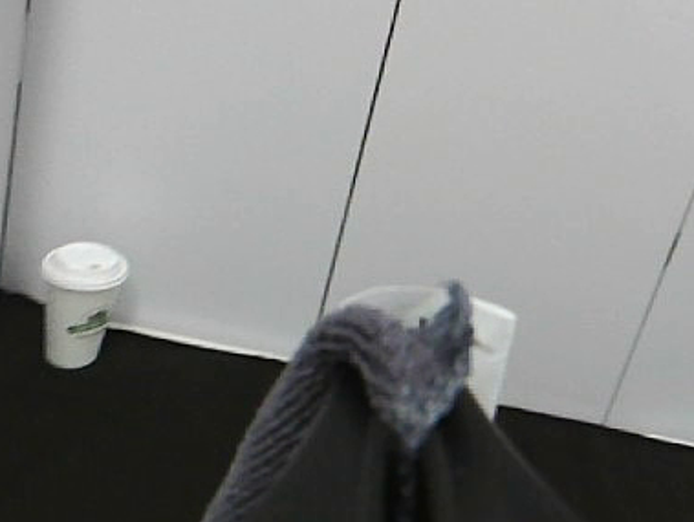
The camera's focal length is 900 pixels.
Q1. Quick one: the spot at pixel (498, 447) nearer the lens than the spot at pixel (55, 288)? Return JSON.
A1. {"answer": true}

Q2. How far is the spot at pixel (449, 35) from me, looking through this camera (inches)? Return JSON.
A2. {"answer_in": 38.8}

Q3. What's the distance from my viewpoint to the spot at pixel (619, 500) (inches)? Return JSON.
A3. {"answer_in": 41.5}

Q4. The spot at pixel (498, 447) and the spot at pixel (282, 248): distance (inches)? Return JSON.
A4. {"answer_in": 40.2}

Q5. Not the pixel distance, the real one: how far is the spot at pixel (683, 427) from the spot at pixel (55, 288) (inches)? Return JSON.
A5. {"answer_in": 31.8}

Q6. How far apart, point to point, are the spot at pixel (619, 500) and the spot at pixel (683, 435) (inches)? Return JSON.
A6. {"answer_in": 8.1}

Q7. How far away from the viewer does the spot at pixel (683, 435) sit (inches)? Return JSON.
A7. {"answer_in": 47.4}

